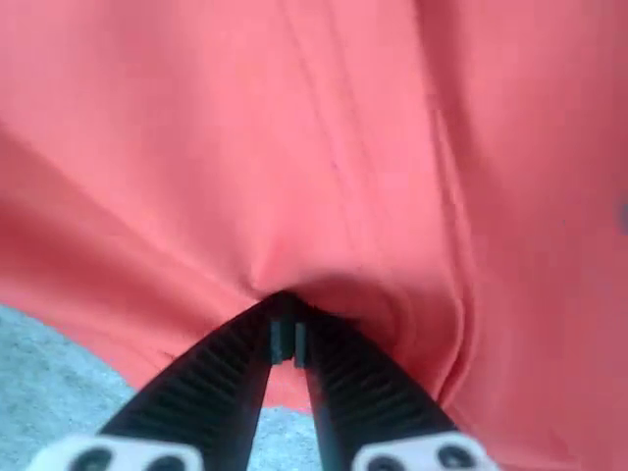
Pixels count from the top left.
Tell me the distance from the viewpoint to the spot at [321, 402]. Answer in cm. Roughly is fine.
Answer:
9 cm
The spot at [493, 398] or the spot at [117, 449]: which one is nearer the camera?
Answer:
the spot at [117, 449]
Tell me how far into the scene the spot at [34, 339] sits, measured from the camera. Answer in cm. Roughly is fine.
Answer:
14 cm
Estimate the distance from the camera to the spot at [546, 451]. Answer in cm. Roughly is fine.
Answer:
15 cm
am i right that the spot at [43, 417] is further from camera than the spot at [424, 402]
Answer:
yes
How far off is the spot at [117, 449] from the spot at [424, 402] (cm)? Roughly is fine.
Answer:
6 cm
